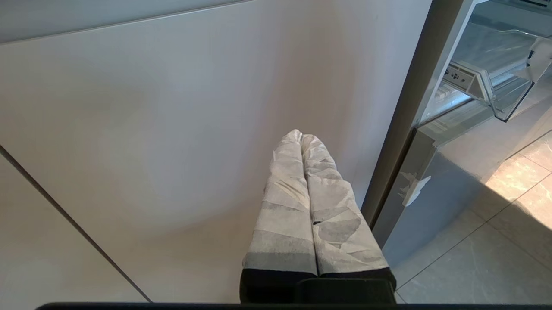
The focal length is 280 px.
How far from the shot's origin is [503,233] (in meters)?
1.307

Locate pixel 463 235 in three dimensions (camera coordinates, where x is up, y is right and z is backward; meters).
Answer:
(-0.366, 0.876, -1.298)

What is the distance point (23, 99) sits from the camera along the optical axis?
223 mm

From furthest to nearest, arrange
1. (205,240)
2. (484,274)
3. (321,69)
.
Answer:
(484,274) → (205,240) → (321,69)

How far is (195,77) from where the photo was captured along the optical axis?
0.287 m

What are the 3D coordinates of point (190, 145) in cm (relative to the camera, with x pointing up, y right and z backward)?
(1.4, -10.4, -33.9)

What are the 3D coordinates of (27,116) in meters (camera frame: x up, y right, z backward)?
(0.034, -0.207, -0.231)

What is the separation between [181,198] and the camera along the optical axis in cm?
38.8

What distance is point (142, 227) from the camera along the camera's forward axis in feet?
1.260

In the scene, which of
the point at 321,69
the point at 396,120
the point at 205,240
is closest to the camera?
the point at 321,69

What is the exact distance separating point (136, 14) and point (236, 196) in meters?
0.288

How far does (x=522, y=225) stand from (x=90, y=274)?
1734mm

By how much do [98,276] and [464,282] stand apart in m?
1.326

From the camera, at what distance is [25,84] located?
0.714 ft

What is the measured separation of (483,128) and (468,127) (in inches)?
2.97

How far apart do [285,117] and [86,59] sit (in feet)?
0.780

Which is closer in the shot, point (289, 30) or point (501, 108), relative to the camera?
point (289, 30)

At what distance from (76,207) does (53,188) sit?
1.48 inches

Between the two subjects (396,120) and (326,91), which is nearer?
(326,91)

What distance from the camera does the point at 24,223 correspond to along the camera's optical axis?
0.951 feet

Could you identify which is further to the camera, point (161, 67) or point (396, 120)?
point (396, 120)

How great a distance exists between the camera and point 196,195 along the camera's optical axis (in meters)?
0.399

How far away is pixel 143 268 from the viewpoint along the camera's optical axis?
0.446m
